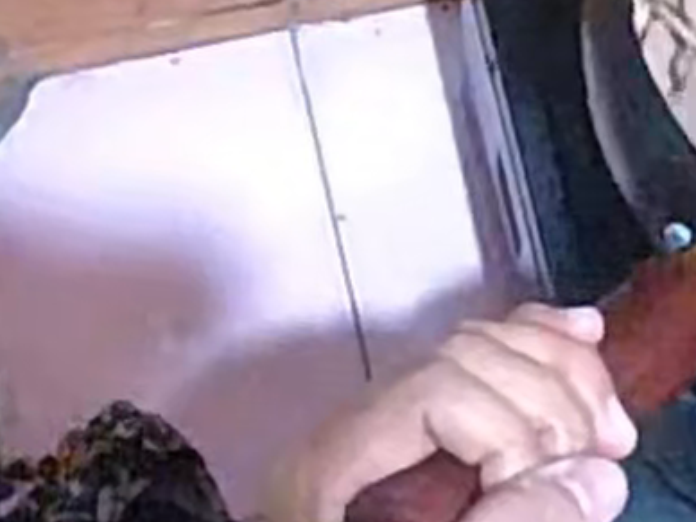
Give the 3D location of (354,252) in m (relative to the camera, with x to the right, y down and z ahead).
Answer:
(0.003, -0.005, 0.707)

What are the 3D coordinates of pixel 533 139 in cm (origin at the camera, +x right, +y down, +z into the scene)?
(8.0, -5.3, 61.9)

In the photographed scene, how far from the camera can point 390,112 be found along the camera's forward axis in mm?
735

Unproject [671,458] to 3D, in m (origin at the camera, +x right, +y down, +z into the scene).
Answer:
(0.116, 0.070, 0.529)

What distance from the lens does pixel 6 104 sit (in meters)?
0.743

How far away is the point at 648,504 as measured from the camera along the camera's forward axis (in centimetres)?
52.7

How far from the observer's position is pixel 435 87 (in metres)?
0.739

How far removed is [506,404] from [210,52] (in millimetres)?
465

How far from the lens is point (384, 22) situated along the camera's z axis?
0.748 metres

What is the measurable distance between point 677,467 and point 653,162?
116mm

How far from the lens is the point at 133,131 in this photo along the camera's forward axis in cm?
74.1

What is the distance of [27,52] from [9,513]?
0.241 meters

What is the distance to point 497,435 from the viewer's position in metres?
0.318

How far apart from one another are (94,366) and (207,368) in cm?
5.4

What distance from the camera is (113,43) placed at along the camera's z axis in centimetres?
73.5

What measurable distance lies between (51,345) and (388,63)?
22.6cm

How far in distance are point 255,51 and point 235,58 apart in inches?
0.45

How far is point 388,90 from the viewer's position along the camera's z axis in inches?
29.11
